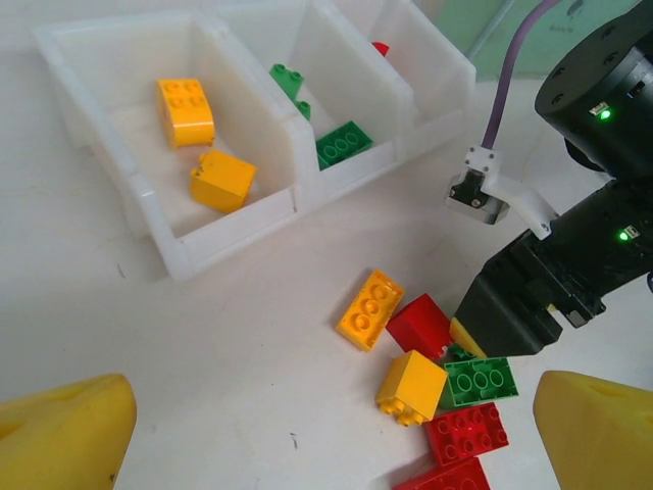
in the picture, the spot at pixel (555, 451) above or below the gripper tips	below
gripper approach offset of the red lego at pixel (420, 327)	17.6cm
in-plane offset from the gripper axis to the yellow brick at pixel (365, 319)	right by 2.7cm, down by 11.7cm
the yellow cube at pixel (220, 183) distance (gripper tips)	23.4cm
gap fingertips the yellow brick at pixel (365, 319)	22.4cm
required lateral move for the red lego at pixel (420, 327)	right
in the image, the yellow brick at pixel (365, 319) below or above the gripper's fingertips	above
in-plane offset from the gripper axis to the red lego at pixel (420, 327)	right by 6.8cm, down by 11.5cm
